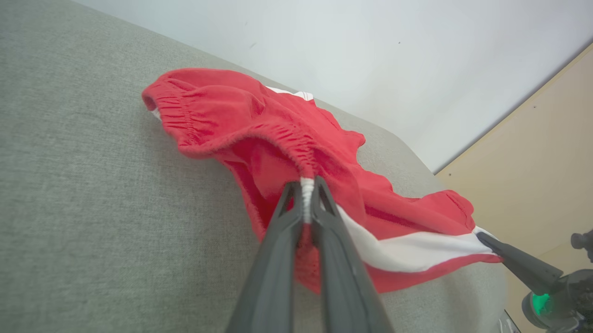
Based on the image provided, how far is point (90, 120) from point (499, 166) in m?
1.433

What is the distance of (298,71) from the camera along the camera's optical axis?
64.1cm

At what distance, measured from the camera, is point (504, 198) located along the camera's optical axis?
1026mm

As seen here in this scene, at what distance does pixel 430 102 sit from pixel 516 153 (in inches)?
20.77

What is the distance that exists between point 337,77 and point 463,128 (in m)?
0.826

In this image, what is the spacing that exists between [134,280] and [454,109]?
4.043 ft

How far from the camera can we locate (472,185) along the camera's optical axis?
1.140 m

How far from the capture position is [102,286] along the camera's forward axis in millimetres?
107

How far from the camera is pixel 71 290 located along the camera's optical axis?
100 millimetres

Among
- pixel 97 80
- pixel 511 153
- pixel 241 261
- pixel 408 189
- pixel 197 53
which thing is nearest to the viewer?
pixel 241 261

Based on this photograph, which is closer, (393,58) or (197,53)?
(197,53)

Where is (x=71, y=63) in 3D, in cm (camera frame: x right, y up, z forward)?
(-19.1, 9.5, 18.0)

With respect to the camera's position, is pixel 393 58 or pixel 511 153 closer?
pixel 393 58

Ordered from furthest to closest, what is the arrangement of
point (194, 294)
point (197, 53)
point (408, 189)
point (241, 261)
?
point (408, 189) → point (197, 53) → point (241, 261) → point (194, 294)

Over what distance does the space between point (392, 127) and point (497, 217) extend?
685 mm

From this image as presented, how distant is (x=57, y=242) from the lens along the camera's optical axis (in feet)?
0.350

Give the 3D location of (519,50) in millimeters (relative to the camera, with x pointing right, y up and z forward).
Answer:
(883, 503, 862)

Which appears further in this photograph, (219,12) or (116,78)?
(219,12)

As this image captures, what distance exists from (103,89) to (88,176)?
3.56 inches

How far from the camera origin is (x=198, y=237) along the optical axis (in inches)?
5.80

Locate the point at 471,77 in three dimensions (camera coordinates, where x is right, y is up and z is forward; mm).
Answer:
(692, 397, 884)

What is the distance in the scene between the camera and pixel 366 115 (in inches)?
33.20

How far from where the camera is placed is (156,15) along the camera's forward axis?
45.0 cm
